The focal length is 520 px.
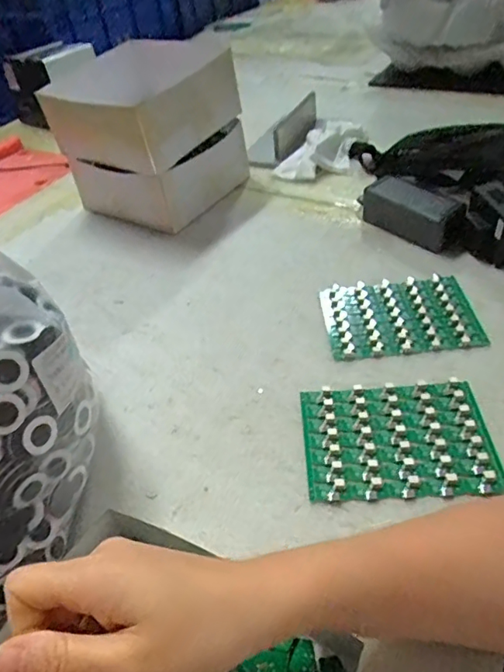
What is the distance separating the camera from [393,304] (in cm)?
58.6

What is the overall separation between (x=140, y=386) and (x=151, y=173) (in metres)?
0.29

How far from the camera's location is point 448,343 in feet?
1.75

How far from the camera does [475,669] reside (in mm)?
323

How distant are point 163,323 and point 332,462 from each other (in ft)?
0.87

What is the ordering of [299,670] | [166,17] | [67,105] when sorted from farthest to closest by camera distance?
[166,17], [67,105], [299,670]

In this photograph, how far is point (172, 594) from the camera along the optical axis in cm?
24.4

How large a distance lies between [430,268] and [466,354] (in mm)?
147

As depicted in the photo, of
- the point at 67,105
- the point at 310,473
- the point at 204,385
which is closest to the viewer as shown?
the point at 310,473

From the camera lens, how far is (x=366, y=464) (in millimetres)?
437

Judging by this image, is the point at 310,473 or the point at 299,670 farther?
the point at 310,473

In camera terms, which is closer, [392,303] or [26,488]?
[26,488]

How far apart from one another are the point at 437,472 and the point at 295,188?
1.656ft

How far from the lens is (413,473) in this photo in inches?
16.83

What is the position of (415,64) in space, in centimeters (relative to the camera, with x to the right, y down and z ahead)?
(33.7, -56.1, 106.8)

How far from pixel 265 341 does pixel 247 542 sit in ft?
0.74

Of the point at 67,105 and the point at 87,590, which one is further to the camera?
the point at 67,105

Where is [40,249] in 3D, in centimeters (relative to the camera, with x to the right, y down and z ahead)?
(-30.0, -12.3, 73.5)

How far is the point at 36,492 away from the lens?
1.190 feet

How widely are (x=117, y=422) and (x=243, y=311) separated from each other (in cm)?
19.3

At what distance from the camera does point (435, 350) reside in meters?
0.53

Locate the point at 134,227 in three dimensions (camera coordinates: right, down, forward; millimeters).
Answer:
(-174, -160, 766)

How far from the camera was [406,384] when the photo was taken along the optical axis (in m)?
0.50
